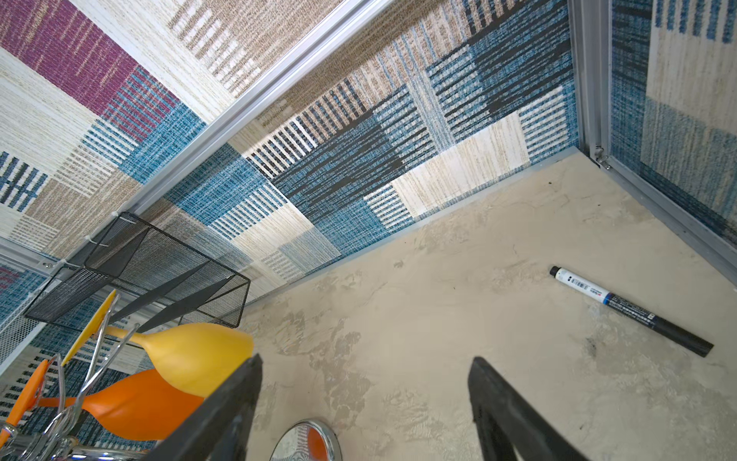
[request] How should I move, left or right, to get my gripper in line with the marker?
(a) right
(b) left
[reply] (a)
